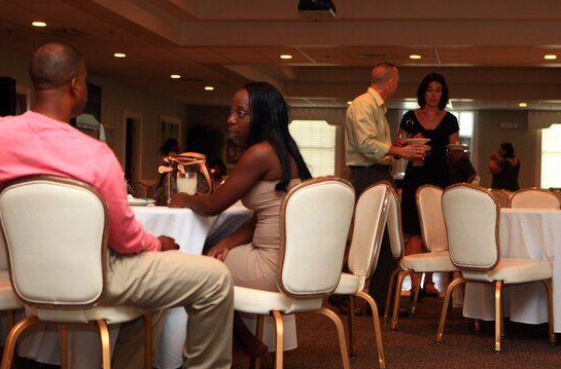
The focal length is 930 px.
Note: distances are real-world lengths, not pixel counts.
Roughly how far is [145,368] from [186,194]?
2.51 ft

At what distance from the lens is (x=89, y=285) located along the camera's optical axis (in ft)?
9.96

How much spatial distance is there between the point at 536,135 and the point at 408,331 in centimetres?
1865

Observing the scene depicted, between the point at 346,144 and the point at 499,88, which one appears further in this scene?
the point at 499,88

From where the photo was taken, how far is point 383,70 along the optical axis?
6.38m

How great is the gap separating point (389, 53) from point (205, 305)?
11.0 m

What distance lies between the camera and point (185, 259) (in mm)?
3268

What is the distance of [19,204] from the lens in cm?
299

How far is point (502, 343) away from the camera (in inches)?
206

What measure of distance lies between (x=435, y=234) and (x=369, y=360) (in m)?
1.68

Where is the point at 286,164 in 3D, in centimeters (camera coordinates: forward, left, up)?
(369, -2, 8)

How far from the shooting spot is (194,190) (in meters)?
4.17

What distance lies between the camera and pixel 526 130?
23235mm

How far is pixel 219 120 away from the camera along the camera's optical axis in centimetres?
2439

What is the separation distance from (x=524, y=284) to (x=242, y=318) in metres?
2.13

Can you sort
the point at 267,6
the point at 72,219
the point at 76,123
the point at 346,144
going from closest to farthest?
1. the point at 72,219
2. the point at 346,144
3. the point at 267,6
4. the point at 76,123

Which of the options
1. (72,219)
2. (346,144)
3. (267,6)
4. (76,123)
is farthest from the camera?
(76,123)

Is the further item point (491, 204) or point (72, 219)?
point (491, 204)

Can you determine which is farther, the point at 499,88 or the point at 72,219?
the point at 499,88

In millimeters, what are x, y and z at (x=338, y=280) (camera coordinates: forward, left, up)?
(3673, -227, -377)

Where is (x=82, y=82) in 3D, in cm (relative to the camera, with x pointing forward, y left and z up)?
(322, 68, 35)

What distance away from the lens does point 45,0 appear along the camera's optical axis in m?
10.5

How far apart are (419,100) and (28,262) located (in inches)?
170
